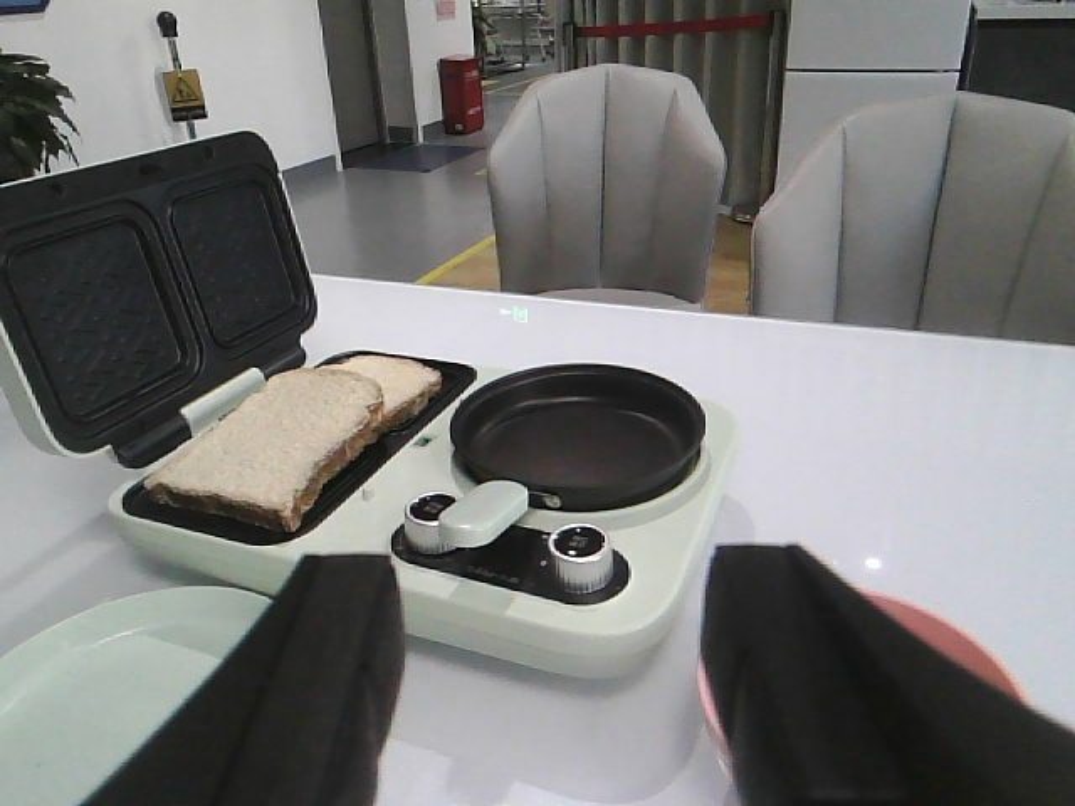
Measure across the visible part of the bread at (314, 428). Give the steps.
True span ≈ 13.3 cm
Edges: (211, 511), (373, 381)
Span in pixels = √((373 - 211)² + (511 - 381)²) = 208 px
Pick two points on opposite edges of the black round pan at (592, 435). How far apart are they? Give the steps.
True span ≈ 15.5 cm
Edges: (452, 438), (701, 438)
Span in pixels = 701 - 452 = 249 px
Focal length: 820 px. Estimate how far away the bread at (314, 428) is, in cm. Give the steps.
Distance = focal length · true span / span in pixels = 820 · 13.3 / 208 = 52.4 cm
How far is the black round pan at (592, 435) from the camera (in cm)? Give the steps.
Distance = focal length · true span / span in pixels = 820 · 15.5 / 249 = 51.0 cm
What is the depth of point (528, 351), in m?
0.83
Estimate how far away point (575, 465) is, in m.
0.52
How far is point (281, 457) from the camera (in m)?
0.50
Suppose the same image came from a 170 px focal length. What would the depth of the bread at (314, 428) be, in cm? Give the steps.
Distance = focal length · true span / span in pixels = 170 · 13.3 / 208 = 10.9 cm
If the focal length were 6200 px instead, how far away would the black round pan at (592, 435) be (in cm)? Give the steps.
Distance = focal length · true span / span in pixels = 6200 · 15.5 / 249 = 385.9 cm
